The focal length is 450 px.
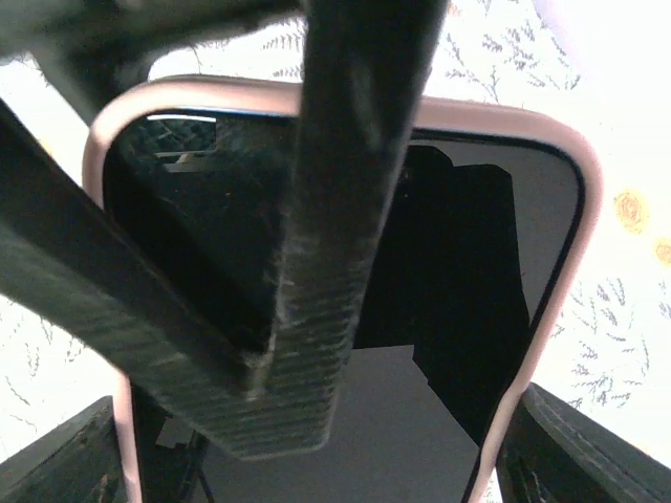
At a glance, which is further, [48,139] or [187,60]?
[187,60]

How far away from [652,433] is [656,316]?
0.259 feet

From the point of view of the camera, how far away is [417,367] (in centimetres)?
8.1

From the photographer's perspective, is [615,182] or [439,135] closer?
[439,135]

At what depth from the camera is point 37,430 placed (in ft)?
0.625

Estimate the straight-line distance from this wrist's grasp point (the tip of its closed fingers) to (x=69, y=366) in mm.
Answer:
159

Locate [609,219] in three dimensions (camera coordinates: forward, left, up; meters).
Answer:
(0.331, -0.194, 0.023)

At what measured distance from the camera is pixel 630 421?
305mm

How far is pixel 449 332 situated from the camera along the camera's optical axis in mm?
77

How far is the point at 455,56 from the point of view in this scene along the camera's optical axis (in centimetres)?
31.0

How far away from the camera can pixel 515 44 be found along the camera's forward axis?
330 millimetres

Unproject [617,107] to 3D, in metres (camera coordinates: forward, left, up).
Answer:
(0.354, -0.213, 0.109)

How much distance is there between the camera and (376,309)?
0.250 ft

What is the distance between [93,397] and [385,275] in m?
0.187

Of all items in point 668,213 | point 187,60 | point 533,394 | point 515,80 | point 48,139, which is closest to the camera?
point 533,394

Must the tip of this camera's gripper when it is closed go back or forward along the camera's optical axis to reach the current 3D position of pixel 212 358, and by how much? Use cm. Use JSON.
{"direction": "back", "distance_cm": 3.6}

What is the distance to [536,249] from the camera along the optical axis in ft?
0.234

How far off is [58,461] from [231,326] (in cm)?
3.0

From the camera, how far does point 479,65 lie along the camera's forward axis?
12.43 inches

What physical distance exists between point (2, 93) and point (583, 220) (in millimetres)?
255

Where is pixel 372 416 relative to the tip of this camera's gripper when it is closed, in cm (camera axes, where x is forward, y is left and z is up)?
(-0.9, -1.1, 0.3)

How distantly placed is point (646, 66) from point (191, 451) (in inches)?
17.24

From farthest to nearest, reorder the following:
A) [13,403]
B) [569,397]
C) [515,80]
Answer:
1. [515,80]
2. [569,397]
3. [13,403]

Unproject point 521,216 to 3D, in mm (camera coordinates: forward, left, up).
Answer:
(69, -28, 5)

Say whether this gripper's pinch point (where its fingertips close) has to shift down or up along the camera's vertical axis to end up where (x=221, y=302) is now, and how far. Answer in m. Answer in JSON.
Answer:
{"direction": "up", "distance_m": 0.027}

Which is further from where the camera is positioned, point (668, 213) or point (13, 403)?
point (668, 213)
